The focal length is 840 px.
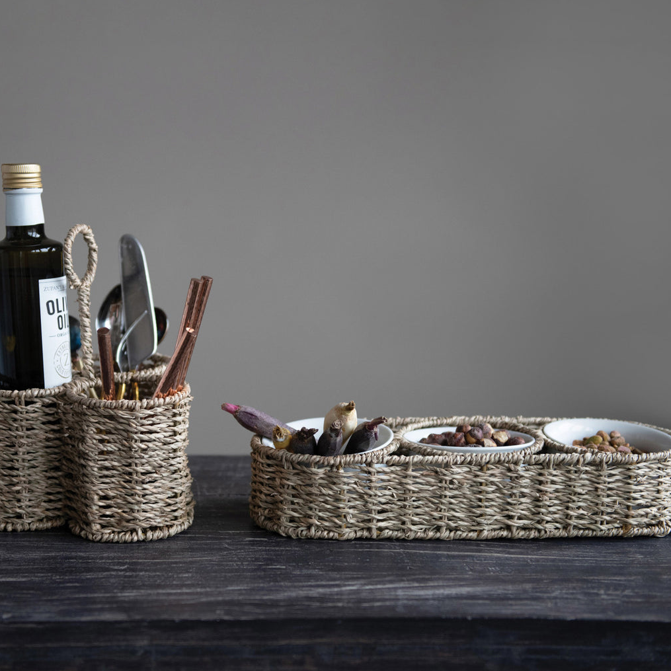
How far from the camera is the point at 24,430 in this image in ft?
3.26

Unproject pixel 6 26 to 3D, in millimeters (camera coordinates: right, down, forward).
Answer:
(-824, -776, 2080)

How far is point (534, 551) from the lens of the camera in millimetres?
962

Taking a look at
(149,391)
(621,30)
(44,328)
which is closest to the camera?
(44,328)

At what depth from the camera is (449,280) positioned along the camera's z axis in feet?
7.27

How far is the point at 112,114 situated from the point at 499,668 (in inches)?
68.2

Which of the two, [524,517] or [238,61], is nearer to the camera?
[524,517]

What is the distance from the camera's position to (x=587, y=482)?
984 mm

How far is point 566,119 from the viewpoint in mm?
2134

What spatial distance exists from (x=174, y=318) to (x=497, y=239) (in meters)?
0.88

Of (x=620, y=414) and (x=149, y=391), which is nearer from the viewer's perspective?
(x=149, y=391)

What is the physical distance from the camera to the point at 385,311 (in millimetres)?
2236

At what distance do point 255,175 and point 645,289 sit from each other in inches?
41.3

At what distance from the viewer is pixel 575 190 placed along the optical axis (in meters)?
2.15

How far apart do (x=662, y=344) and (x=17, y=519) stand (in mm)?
1718

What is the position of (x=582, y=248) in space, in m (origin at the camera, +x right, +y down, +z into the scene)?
(0.64, -0.22, 2.18)

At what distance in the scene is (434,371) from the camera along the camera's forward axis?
225 centimetres

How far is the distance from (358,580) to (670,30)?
175 cm

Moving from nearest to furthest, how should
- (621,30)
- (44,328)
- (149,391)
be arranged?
(44,328), (149,391), (621,30)

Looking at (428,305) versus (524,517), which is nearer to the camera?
(524,517)

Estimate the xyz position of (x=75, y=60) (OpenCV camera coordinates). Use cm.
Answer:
(-66, -70, 210)

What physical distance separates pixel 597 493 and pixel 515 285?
1270mm

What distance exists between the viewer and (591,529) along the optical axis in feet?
3.26
